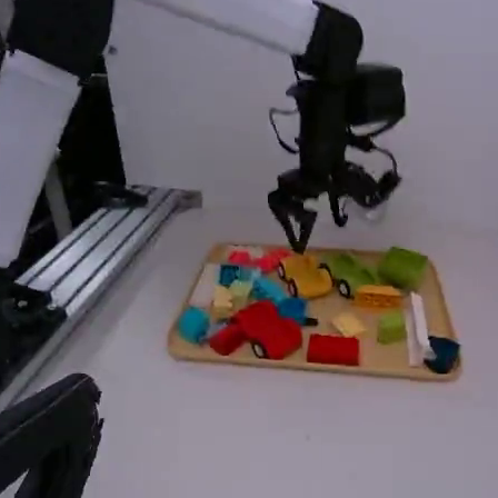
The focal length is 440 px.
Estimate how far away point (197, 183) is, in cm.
88.2
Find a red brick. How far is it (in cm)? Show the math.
Position in the image: (334, 349)
Edges: (308, 348), (359, 351)
Size in pixels = √((359 - 308)² + (351 - 348)²) = 51 px
Physical size ≈ 6.3 cm
Distance = focal length · physical size / size in pixels = 440 · 6.3 / 51 = 54.4 cm
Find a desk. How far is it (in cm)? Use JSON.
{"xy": [216, 432], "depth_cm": 46.4}
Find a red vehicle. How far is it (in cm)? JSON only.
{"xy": [268, 329], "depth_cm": 55.8}
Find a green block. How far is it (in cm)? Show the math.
Position in the image: (402, 268)
Edges: (380, 260), (422, 275)
Size in pixels = √((422 - 380)² + (275 - 260)²) = 45 px
Physical size ≈ 6.7 cm
Distance = focal length · physical size / size in pixels = 440 · 6.7 / 45 = 65.5 cm
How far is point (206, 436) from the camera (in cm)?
46.0
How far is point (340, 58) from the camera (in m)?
0.449
